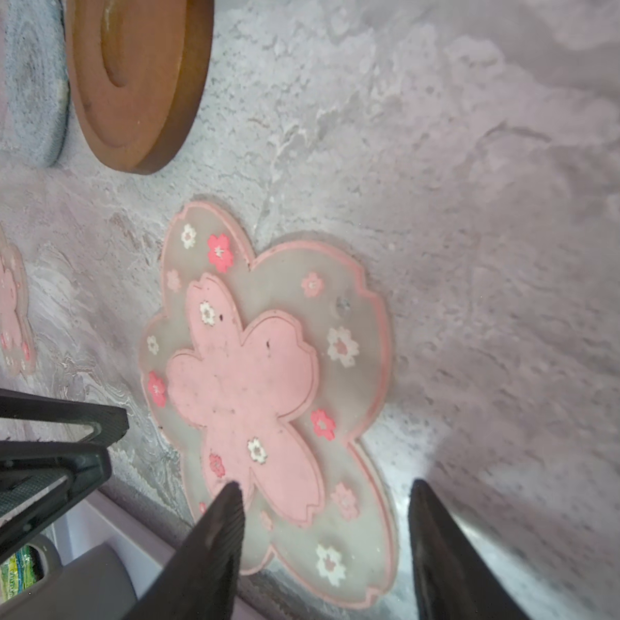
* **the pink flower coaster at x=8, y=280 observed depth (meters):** 0.34
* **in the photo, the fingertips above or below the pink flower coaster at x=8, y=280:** below
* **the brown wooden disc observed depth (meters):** 0.15
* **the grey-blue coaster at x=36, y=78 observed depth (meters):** 0.22
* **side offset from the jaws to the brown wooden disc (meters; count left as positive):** 0.08
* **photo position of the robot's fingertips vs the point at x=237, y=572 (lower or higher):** higher
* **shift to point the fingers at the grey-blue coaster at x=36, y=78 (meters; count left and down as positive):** 0.18, -0.11
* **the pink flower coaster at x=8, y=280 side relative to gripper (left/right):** left
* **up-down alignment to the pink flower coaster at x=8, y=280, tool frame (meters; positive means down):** 0.05
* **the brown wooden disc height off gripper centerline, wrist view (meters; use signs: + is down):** -0.11
